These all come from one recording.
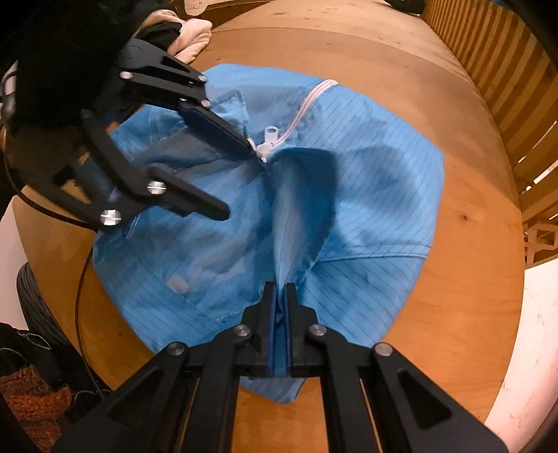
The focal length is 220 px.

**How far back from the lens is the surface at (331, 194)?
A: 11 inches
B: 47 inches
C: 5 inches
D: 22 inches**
C: 5 inches

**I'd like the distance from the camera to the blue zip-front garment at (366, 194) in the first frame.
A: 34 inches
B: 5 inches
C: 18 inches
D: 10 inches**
B: 5 inches

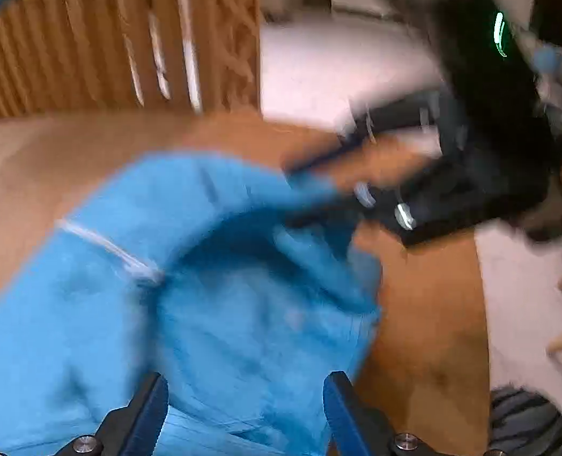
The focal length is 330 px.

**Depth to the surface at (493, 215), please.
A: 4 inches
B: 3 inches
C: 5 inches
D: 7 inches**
C: 5 inches

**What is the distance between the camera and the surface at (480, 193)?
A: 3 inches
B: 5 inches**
B: 5 inches

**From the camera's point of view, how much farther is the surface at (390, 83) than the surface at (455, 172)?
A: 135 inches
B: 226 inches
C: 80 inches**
C: 80 inches

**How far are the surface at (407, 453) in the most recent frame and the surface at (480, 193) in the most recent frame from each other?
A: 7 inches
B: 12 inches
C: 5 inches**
C: 5 inches

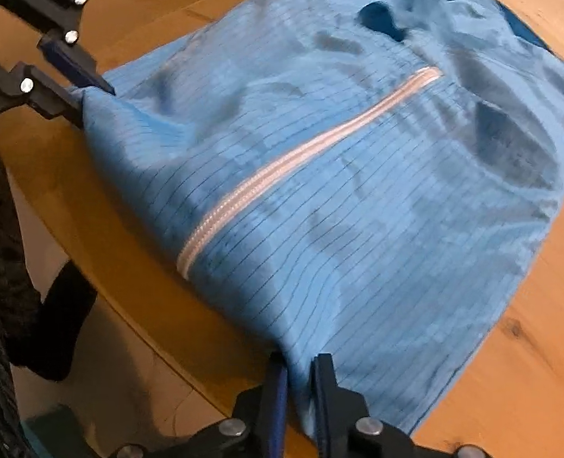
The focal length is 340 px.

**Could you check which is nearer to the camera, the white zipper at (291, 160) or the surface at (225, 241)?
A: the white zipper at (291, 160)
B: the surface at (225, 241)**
B: the surface at (225, 241)

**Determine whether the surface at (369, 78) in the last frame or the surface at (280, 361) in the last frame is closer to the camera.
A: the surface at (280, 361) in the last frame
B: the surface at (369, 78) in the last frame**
A: the surface at (280, 361) in the last frame

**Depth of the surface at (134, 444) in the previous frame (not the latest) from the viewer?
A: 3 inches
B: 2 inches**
A: 3 inches

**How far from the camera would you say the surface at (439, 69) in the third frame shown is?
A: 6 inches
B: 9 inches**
B: 9 inches

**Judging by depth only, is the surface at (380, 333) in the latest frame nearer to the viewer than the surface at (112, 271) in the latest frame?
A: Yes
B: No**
A: Yes

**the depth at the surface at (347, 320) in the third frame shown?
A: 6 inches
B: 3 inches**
A: 6 inches

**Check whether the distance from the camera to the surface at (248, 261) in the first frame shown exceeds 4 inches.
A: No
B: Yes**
B: Yes

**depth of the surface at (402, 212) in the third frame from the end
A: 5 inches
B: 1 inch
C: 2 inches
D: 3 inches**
A: 5 inches

